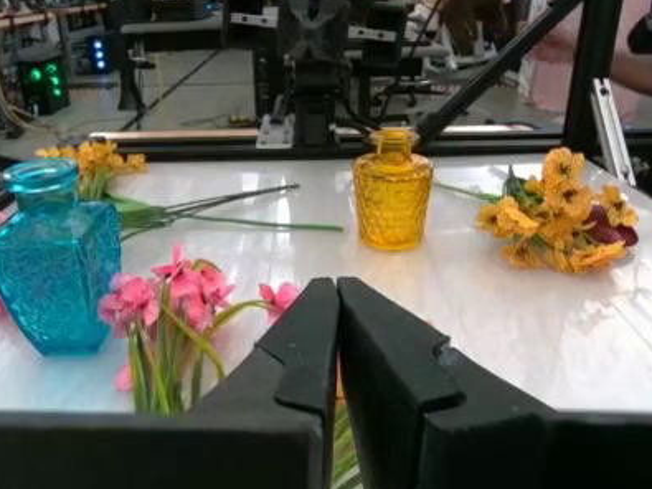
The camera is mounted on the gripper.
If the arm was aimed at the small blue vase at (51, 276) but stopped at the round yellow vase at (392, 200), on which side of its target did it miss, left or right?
right

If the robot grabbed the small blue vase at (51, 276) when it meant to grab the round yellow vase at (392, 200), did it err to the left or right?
left

